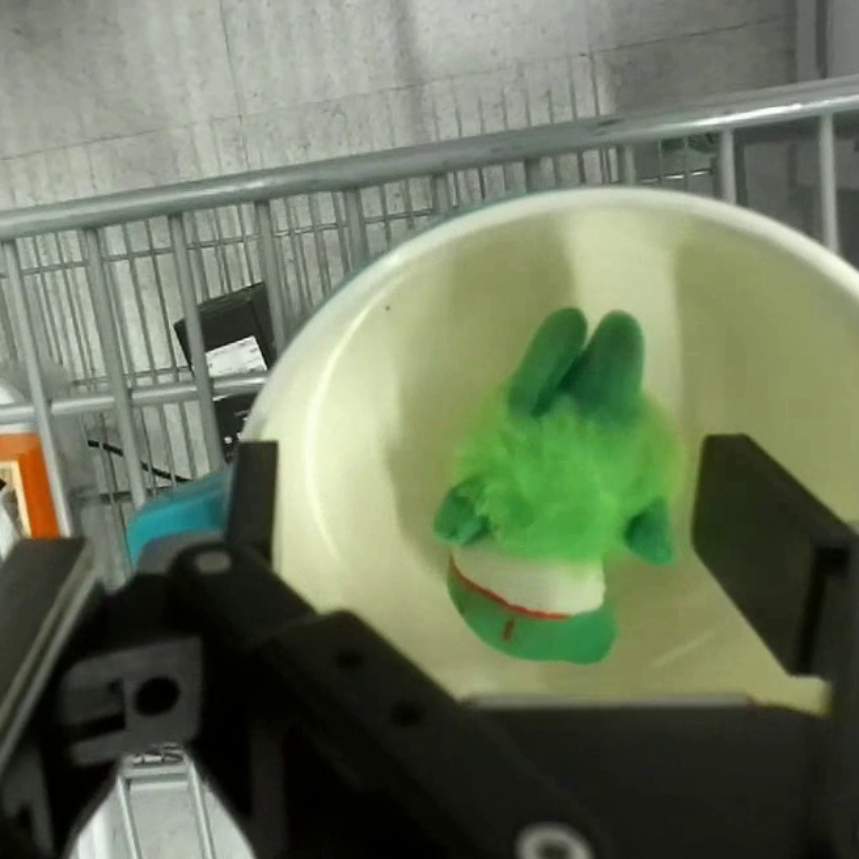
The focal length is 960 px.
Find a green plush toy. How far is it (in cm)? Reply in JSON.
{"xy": [571, 479], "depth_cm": 18.9}
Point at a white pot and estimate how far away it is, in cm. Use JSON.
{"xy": [798, 308], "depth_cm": 17.5}
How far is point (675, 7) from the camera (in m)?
0.902
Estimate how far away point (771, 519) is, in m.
0.147
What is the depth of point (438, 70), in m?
0.934
